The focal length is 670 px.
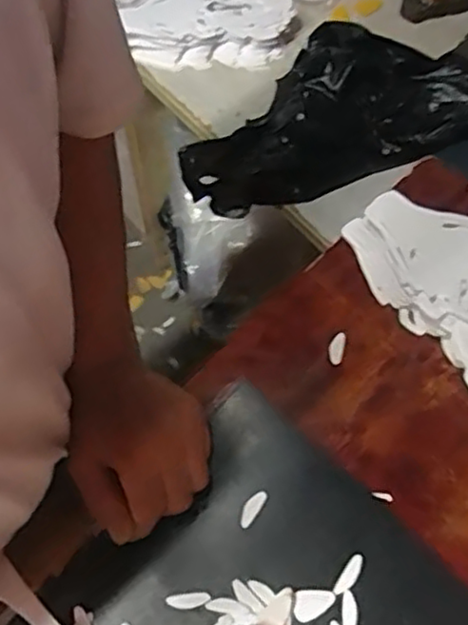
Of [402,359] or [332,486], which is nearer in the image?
[332,486]

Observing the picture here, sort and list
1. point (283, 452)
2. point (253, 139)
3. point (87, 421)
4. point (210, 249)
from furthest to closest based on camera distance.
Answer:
point (210, 249)
point (253, 139)
point (283, 452)
point (87, 421)

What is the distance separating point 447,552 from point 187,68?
0.729 metres

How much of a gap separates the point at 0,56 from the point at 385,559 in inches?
16.57

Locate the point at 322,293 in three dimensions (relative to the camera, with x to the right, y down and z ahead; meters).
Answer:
(0.084, -0.018, 0.626)

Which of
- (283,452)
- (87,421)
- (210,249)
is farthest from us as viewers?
(210,249)

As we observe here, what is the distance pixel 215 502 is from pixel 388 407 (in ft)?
0.536

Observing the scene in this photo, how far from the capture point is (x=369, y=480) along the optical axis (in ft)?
1.730

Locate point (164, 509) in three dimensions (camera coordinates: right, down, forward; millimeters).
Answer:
(-50, 142, 487)

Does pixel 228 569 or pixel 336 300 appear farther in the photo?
pixel 336 300

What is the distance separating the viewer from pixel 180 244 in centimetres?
129.7

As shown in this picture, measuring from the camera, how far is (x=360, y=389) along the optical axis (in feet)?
1.871

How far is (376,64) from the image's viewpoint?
34.02 inches

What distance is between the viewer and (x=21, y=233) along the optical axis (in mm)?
319

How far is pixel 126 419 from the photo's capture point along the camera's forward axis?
1.595ft

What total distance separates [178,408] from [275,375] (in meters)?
0.101

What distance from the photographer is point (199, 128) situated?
2.961ft

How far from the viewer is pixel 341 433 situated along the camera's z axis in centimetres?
55.1

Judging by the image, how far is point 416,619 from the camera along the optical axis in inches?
18.93

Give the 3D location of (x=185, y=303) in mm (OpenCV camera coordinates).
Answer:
(-111, -20, 1535)

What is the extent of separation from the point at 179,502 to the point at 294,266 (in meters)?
0.854

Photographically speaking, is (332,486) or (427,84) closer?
(332,486)

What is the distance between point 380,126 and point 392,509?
0.511m
